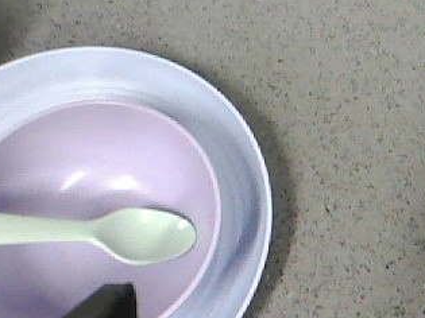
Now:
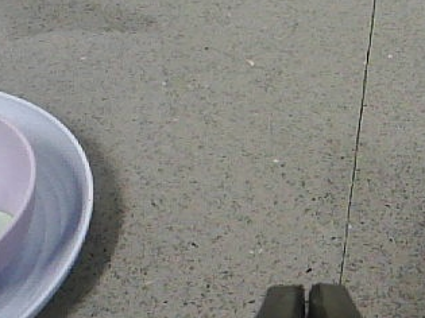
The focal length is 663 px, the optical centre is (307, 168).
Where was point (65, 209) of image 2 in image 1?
[244, 222]
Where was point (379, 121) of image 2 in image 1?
out of view
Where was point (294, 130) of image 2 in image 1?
out of view
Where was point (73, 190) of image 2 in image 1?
[253, 202]
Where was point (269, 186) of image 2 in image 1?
out of view
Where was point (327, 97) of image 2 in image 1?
out of view
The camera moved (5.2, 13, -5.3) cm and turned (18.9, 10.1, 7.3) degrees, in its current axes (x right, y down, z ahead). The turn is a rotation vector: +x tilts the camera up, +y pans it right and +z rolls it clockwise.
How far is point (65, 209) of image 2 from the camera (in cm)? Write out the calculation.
Match in image 1: (244, 222)
Lens distortion: small
Without the rotation = (244, 222) rotated by (-18.9, -10.1, -7.3) degrees = (134, 480)
Parallax in y = 480 − 209 = 271 px
Pixels from centre = 480 − 168 = 312 px
Depth = (focal length × move down − pixels from centre × move ahead) ÷ parallax = (663 × 13 − 312 × (-5.3)) ÷ 271 = (8619 − (-1653.6)) ÷ 271 = 10272.6 ÷ 271 = 37.9 cm
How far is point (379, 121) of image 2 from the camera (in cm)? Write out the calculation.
Match in image 1: out of view, so can't triangulate
Depth by eye ≈ 47.2 cm
